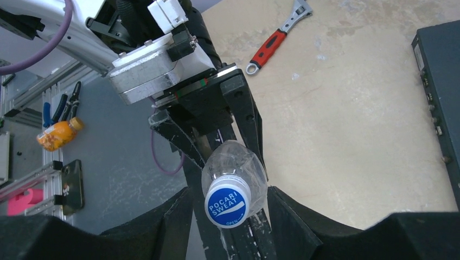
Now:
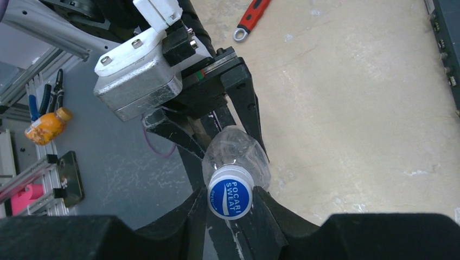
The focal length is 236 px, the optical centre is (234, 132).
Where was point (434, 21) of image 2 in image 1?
[423, 77]
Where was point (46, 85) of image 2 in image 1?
[63, 95]
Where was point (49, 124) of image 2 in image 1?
[61, 131]
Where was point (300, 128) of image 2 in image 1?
[301, 159]
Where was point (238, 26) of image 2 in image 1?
[250, 61]
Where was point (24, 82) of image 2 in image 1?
[40, 90]
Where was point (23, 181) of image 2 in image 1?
[25, 184]
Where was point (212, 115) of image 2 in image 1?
[219, 139]
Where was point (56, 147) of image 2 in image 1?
[63, 154]
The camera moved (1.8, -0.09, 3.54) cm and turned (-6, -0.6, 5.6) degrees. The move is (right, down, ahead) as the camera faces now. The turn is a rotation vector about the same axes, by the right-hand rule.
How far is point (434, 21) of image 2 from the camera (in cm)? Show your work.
Same point in image 1: (423, 77)
Lens distortion: small
With the camera's turn undone = (423, 77) rotated by (6, 0.6, -5.6) degrees = (426, 30)
Parallax in y = 30 - 21 = 9 px, too small to triangulate
Estimated depth ~ 37.7 cm
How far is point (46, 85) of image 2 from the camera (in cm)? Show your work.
Same point in image 1: (63, 95)
Lens distortion: small
With the camera's turn undone = (63, 95) rotated by (6, 0.6, -5.6) degrees = (60, 87)
Parallax in x = 60 - 46 = 14 px
Pixels from centre = 60 - 234 = -174 px
Depth = (focal length * move right - pixels from centre * move ahead) / parallax = (236 * 1.8 - (-174) * 3.54) / 14 = (424.8 - (-615.96)) / 14 = 1040.76 / 14 = 74.3 cm
